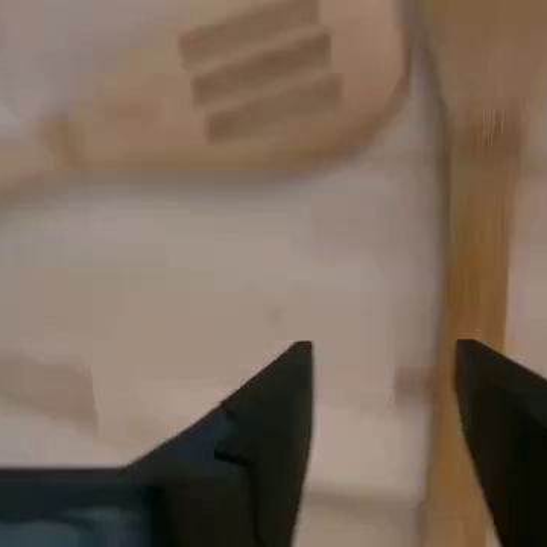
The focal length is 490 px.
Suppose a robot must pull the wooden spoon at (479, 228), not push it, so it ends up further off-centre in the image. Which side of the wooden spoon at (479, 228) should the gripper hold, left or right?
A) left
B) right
B) right

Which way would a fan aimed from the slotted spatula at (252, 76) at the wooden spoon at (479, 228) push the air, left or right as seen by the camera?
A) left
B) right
B) right

